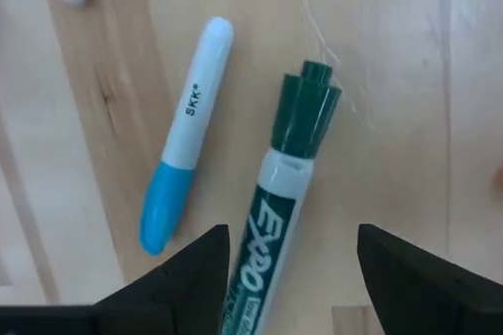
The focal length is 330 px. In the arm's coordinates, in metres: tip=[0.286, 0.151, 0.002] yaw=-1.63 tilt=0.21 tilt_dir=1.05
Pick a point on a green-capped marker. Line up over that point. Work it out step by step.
Green-capped marker: pixel (308, 98)
Spot straight below the gripper: (293, 233)
Offset right in the image ≈ 0.003 m
Offset up in the image ≈ 0.044 m
Image right, in the arm's axes = (cos(yaw), sin(yaw)) = (cos(-1.63), sin(-1.63)) = (-0.059, -0.998)
Image up, in the arm's axes = (-sin(yaw), cos(yaw)) = (0.998, -0.059)
Move = offset right * image right + offset up * image up = 0.003 * (-0.059, -0.998) + 0.044 * (0.998, -0.059) = (0.044, -0.006) m
Goal = tip + move = (0.286, 0.151) + (0.044, -0.006) = (0.330, 0.145) m
Length of the move = sqrt(0.044^2 + (-0.006)^2) = 0.044 m
Lined up to begin with (within 0.02 m)? 0.044 >= 0.02, so no
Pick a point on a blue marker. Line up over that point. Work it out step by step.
Blue marker: pixel (169, 187)
Spot straight below the gripper: (293, 233)
Offset right in the image ≈ -0.045 m
Offset up in the image ≈ 0.013 m
Image right, in the arm's axes = (cos(yaw), sin(yaw)) = (cos(-1.63), sin(-1.63)) = (-0.059, -0.998)
Image up, in the arm's axes = (-sin(yaw), cos(yaw)) = (0.998, -0.059)
Move = offset right * image right + offset up * image up = -0.045 * (-0.059, -0.998) + 0.013 * (0.998, -0.059) = (0.016, 0.044) m
Goal = tip + move = (0.286, 0.151) + (0.016, 0.044) = (0.302, 0.195) m
Length of the move = sqrt(0.016^2 + 0.044^2) = 0.047 m
Lined up to begin with (within 0.02 m)? 0.047 >= 0.02, so no
